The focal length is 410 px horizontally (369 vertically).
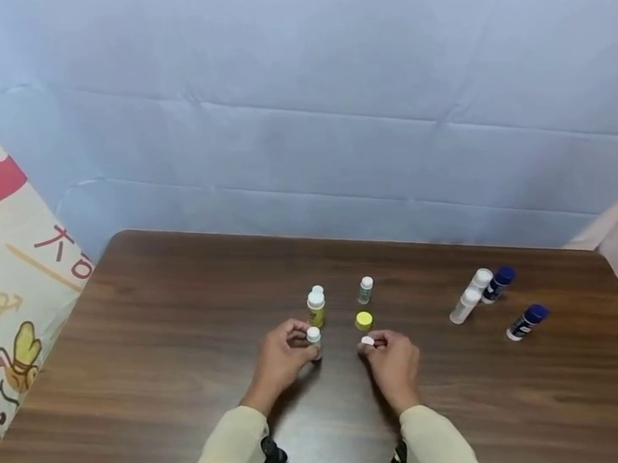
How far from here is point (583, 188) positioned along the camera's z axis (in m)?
0.66

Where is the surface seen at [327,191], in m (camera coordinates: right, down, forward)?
(0.034, -0.080, 0.721)

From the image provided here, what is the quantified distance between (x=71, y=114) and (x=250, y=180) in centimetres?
29.3

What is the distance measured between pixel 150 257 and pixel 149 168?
25.6cm

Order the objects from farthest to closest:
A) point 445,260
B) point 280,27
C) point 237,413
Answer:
1. point 445,260
2. point 237,413
3. point 280,27

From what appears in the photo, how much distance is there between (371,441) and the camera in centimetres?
59.0

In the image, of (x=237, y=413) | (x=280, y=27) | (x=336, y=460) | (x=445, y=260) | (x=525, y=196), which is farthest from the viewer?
(x=445, y=260)

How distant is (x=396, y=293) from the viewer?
2.528ft

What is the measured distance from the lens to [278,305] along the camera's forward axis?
0.78 m

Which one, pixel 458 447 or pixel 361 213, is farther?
pixel 361 213

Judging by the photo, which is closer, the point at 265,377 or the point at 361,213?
the point at 265,377

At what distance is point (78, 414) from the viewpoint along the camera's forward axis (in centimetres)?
62.1

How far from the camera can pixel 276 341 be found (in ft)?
1.93

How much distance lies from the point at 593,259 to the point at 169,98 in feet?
2.87

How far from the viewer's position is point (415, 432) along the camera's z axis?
1.609ft

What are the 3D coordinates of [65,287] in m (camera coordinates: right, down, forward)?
(-0.444, 0.111, 0.756)

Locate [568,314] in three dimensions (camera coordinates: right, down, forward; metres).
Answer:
(0.469, 0.166, 0.735)

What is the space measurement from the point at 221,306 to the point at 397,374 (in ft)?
1.22

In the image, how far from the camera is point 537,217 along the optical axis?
0.74 metres

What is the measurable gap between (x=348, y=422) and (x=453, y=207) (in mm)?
431

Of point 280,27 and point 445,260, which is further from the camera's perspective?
point 445,260

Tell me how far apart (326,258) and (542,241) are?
44.3 centimetres

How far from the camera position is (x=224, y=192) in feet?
2.48
